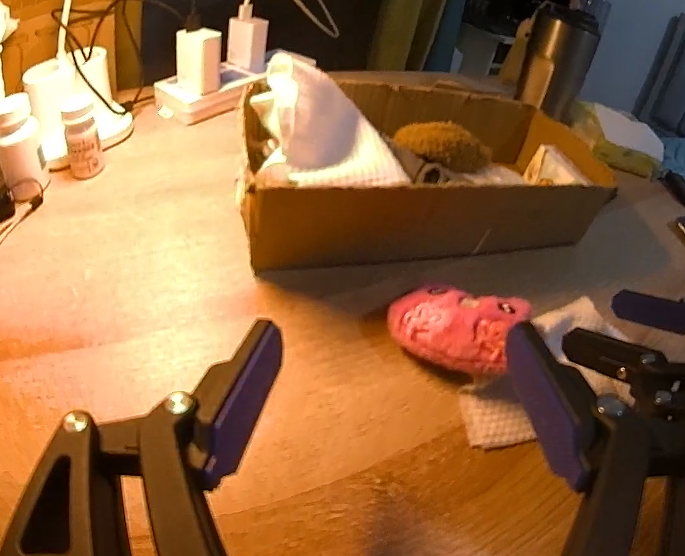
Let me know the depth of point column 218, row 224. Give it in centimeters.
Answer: 24.6
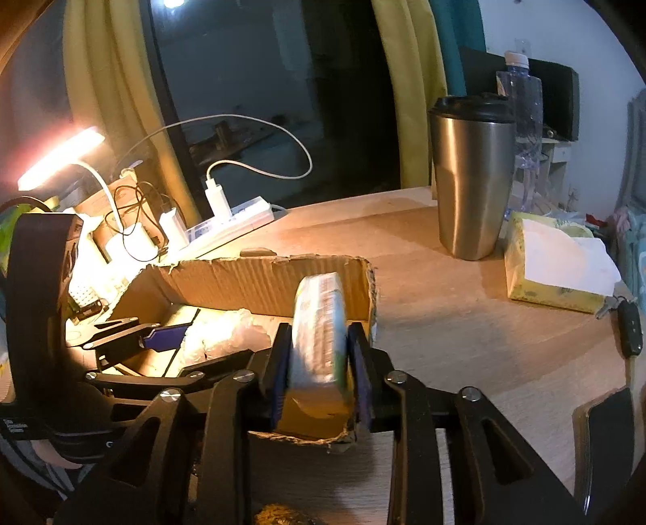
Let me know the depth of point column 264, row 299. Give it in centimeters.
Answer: 22.8
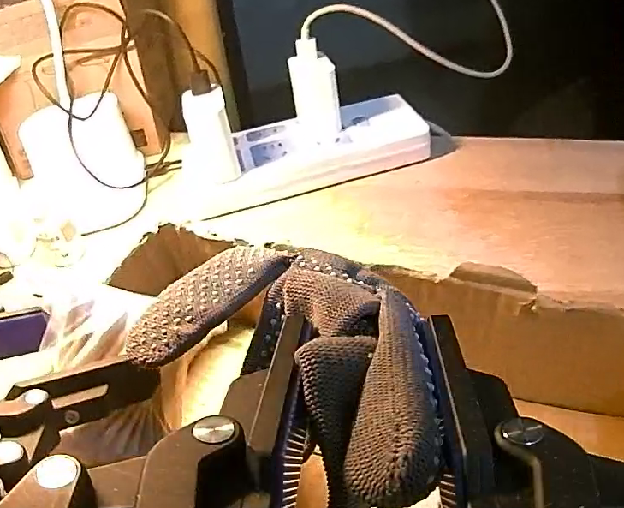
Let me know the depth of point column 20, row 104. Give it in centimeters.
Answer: 41.4
